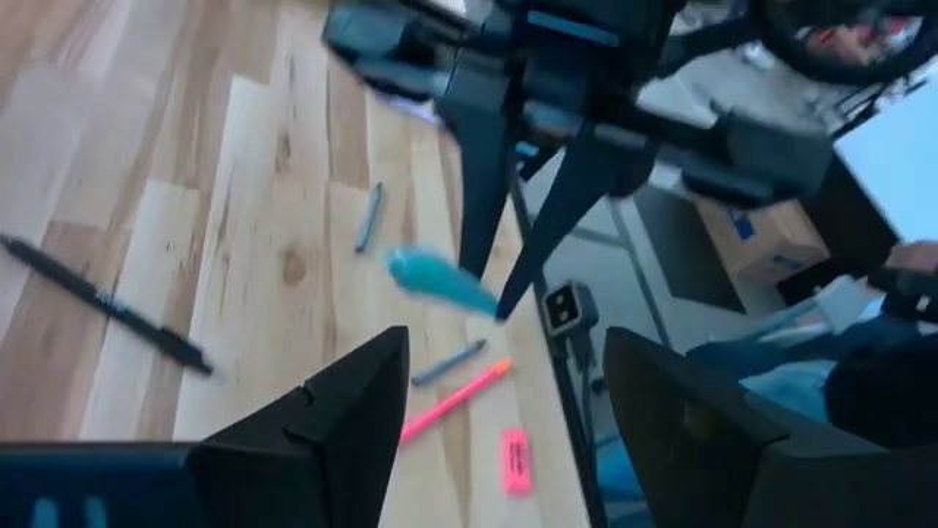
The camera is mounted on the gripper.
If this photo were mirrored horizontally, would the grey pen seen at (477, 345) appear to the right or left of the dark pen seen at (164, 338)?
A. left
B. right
A
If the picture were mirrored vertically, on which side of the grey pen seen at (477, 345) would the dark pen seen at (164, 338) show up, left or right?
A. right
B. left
B
